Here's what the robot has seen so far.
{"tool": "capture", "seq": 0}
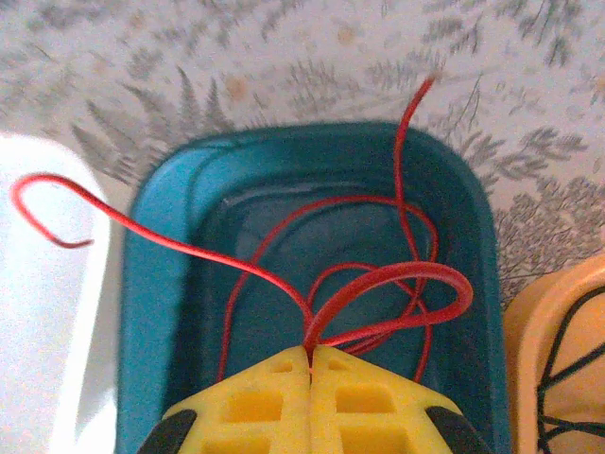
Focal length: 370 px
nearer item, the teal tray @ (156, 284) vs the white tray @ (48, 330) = teal tray
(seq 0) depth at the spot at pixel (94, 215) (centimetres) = 25
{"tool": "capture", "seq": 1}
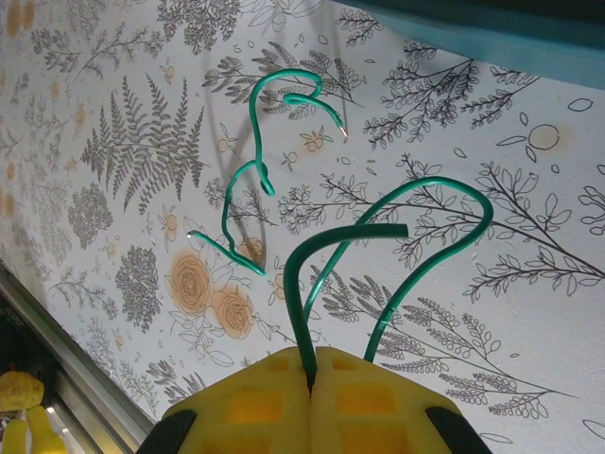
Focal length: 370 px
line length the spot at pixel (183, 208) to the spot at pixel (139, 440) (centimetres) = 18
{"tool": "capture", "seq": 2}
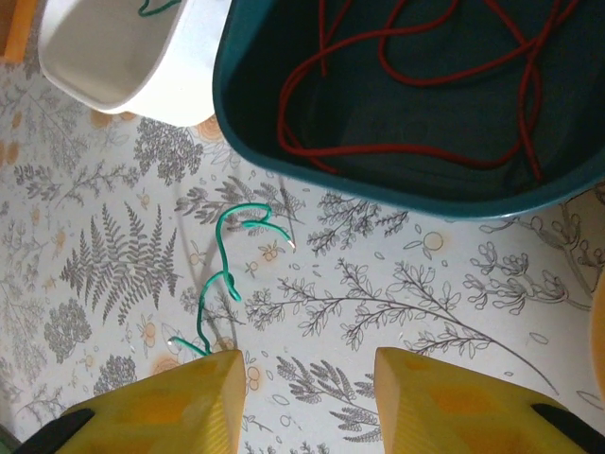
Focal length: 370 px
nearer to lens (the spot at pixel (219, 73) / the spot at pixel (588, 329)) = spot at pixel (588, 329)
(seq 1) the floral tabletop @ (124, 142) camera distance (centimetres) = 28
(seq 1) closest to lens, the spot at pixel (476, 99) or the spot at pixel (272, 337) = spot at pixel (476, 99)
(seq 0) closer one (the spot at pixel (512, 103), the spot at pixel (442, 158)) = spot at pixel (442, 158)
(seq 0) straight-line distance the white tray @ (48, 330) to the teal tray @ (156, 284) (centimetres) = 12
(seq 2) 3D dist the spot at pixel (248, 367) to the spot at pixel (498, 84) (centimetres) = 20
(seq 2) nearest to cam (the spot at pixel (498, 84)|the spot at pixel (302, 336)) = spot at pixel (498, 84)
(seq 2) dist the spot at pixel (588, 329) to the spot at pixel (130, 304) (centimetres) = 29
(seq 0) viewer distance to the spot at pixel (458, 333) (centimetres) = 18
